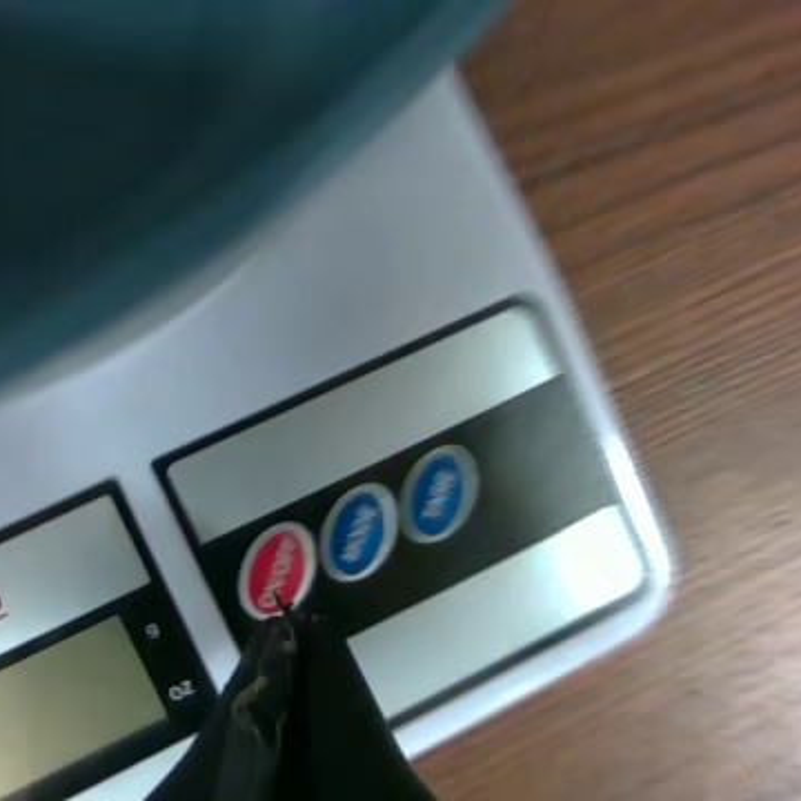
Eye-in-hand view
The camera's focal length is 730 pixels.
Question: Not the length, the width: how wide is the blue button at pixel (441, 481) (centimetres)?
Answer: approximately 1.2 centimetres

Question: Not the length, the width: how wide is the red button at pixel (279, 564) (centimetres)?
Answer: approximately 1.2 centimetres

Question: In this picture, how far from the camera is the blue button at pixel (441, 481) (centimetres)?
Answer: approximately 11.8 centimetres

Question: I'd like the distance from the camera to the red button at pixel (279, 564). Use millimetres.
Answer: approximately 115 millimetres

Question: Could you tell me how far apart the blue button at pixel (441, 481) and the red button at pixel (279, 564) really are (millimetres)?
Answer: approximately 29 millimetres

